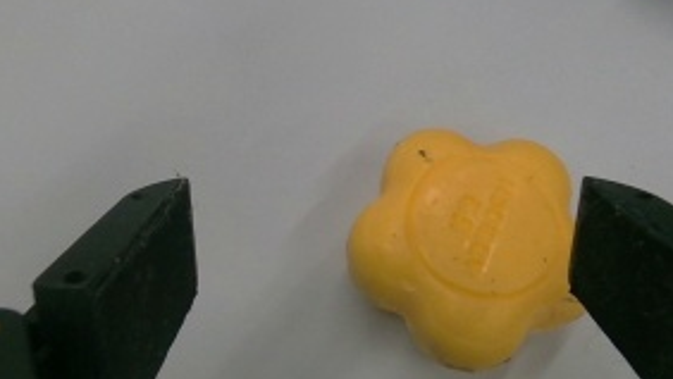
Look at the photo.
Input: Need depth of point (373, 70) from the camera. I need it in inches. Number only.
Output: 7.5
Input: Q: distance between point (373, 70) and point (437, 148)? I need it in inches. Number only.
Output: 2.5
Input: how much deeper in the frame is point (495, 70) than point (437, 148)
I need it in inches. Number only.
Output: 2.0
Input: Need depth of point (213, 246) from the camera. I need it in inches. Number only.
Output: 6.5
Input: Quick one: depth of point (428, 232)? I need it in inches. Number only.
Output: 5.1
